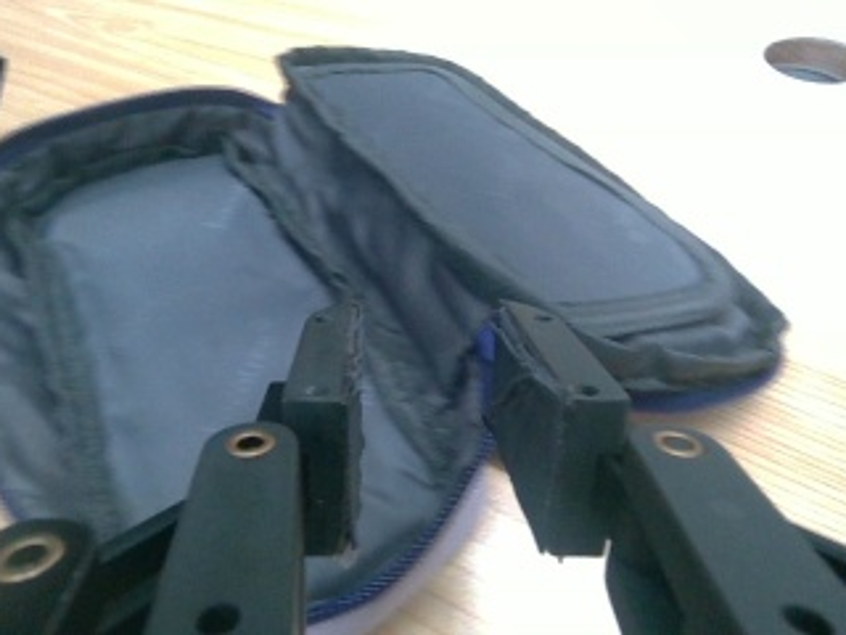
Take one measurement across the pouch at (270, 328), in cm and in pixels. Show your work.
Physical span ≈ 23.6 cm
Opposite edges: (4, 499), (563, 141)
Span in the image = √((563 − 4)² + (499 − 141)²) = 664 px
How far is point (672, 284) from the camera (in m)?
0.17
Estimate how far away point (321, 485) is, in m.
0.07
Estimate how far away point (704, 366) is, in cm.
14.5
